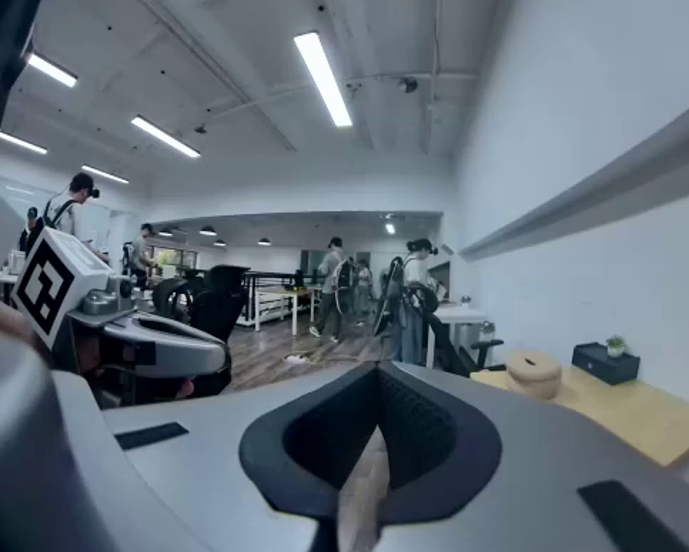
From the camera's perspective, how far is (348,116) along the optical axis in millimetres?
1961

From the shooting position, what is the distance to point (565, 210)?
718mm

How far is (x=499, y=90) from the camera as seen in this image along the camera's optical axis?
0.963 m

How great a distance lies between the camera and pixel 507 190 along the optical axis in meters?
1.119

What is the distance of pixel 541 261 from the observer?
3.188 feet

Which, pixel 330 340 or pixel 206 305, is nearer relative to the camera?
pixel 206 305

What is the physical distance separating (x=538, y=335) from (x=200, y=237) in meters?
6.910

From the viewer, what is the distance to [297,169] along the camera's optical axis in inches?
134.38

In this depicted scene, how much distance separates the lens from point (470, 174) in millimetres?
1888

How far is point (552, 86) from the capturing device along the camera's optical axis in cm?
48.0

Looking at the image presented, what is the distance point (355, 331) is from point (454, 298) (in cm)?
179.8

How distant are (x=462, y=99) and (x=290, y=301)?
4737mm

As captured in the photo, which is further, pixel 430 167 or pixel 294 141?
pixel 294 141

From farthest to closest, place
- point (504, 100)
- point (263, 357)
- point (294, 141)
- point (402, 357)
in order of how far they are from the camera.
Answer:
point (294, 141) → point (263, 357) → point (402, 357) → point (504, 100)

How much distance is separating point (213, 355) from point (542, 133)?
1372 mm

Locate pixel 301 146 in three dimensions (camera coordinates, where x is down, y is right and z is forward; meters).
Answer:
(-2.118, -0.771, 3.283)

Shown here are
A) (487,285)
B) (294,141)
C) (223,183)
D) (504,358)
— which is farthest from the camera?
(223,183)

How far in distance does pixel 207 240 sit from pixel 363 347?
4.937 meters

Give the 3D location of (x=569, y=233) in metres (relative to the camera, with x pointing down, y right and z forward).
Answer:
(-0.190, 1.085, 0.709)

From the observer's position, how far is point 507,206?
113.6 centimetres

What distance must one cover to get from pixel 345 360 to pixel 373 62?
3.205 meters

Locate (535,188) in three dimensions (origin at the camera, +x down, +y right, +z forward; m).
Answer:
(-0.435, 0.957, 0.793)

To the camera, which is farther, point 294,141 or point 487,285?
point 294,141
